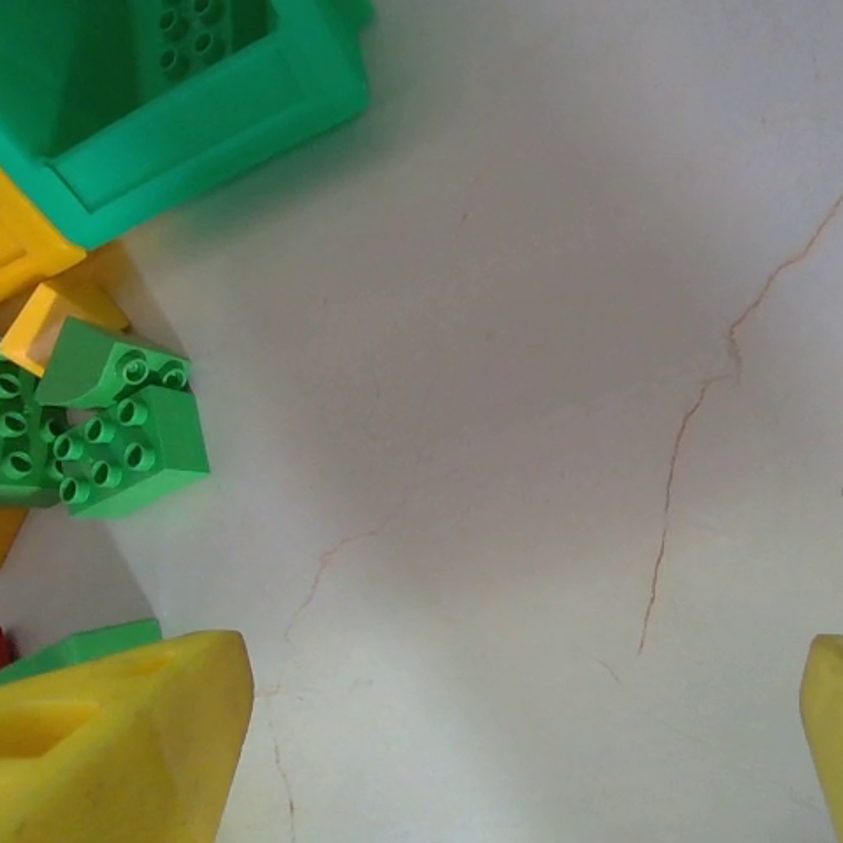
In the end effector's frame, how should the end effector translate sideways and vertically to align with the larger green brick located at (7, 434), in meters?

0.19 m left, 0.04 m down

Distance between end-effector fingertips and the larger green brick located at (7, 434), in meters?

roughly 0.24 m

